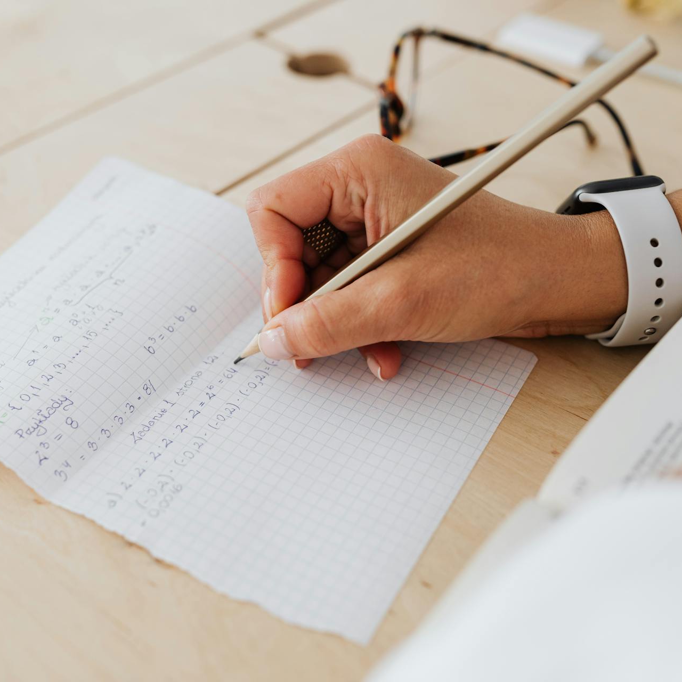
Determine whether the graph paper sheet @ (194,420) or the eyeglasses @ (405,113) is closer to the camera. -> The graph paper sheet
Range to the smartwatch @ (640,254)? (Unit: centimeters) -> 36.4 centimetres
